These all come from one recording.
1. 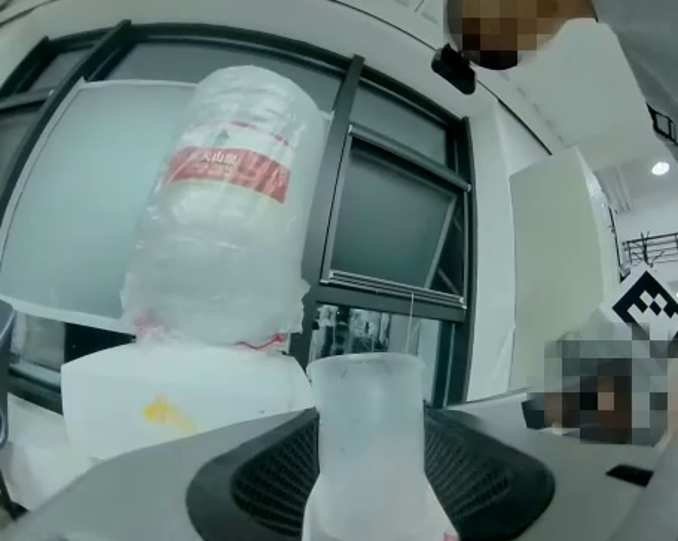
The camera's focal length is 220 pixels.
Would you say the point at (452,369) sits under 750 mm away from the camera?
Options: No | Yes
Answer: No
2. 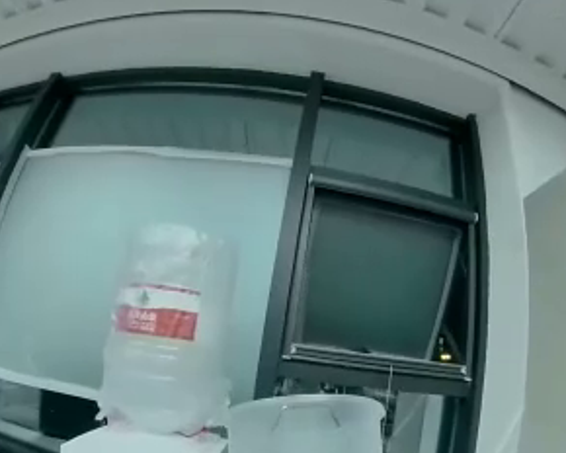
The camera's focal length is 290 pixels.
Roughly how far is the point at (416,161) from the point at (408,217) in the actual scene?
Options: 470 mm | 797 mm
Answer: 470 mm
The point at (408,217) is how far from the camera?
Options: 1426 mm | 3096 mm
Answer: 1426 mm
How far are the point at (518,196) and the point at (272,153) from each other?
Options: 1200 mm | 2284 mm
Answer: 1200 mm
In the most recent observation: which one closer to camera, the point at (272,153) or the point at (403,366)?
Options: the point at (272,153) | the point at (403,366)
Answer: the point at (403,366)
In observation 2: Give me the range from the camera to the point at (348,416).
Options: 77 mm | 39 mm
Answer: 77 mm
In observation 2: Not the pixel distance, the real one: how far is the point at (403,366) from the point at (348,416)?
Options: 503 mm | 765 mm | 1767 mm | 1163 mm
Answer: 1163 mm
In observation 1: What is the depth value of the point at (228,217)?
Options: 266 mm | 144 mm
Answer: 266 mm
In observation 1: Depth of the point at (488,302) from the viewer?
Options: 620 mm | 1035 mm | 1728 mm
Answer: 1035 mm
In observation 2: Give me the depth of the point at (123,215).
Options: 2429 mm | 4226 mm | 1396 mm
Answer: 1396 mm
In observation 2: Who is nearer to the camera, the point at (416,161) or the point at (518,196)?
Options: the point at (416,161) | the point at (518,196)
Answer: the point at (518,196)
